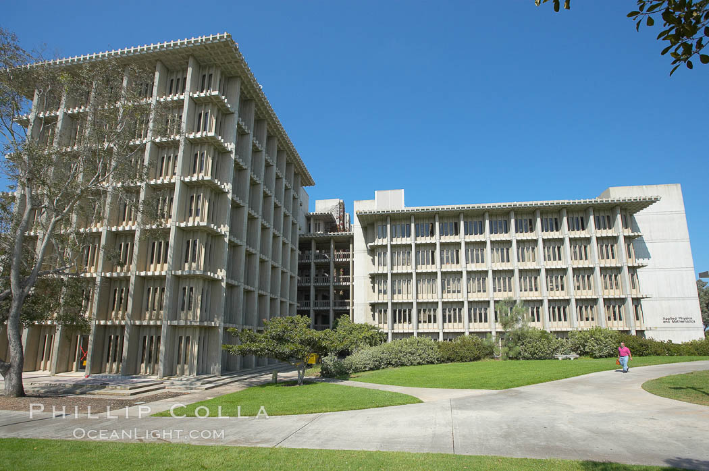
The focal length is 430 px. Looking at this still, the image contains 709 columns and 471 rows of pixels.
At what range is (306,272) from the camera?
5491 centimetres

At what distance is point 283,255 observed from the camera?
44062 millimetres

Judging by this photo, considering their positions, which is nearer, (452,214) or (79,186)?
(79,186)

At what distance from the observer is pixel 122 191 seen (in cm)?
2609

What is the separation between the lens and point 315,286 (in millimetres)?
52969

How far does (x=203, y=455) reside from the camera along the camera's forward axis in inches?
336

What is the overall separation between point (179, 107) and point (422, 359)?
25314 millimetres

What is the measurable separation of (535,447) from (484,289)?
35.1 meters

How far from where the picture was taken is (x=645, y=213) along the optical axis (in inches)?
1710

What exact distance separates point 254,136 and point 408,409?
96.7 ft

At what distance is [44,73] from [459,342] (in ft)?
105

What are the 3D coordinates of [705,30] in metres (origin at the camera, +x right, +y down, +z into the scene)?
(4.02, -2.34, 4.88)

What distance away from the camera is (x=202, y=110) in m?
29.7

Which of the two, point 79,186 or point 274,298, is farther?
point 274,298

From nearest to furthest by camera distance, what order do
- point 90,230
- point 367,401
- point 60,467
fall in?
1. point 60,467
2. point 367,401
3. point 90,230

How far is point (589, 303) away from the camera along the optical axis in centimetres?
4059

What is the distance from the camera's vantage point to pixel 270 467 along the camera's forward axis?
7.77 metres

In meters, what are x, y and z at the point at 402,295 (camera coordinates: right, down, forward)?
(4.90, 6.15, 43.91)

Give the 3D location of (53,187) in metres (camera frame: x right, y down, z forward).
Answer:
(-14.73, -2.33, 20.83)

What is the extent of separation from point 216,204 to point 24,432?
19.9 metres

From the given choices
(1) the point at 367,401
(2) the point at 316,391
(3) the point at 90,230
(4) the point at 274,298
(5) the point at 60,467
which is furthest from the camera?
(4) the point at 274,298

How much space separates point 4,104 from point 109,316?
14472mm

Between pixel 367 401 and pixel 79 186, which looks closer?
pixel 367 401
